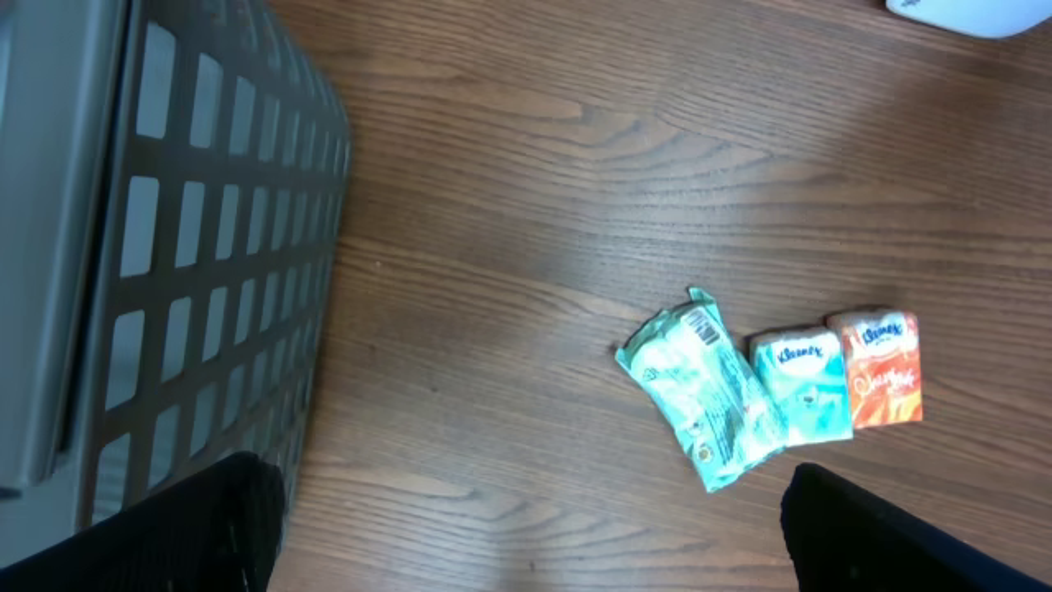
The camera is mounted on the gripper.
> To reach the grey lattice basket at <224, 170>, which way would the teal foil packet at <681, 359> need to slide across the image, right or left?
left
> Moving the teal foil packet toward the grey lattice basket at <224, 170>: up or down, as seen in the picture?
up
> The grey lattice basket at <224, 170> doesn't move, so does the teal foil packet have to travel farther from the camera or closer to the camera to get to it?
closer
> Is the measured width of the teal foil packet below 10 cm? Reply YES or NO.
YES
